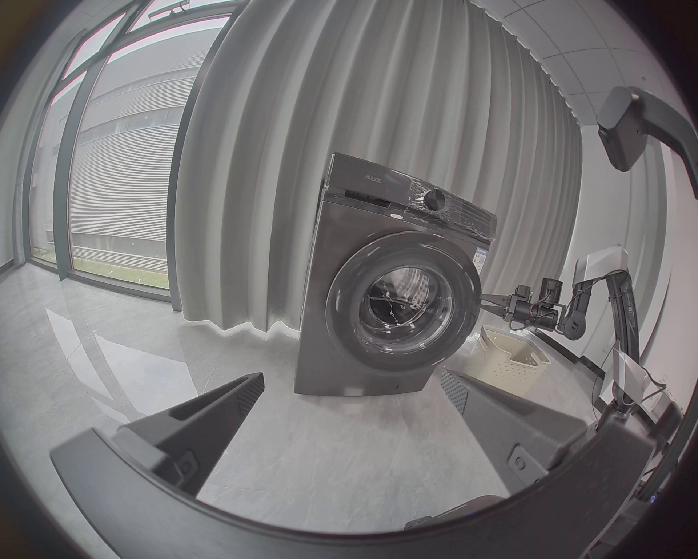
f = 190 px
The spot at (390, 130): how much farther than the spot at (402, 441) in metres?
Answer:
0.213 meters
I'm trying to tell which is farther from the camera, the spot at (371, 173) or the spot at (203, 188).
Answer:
The spot at (203, 188)
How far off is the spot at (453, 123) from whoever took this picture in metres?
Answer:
0.751 meters
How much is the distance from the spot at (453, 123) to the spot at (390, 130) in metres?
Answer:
0.377 meters
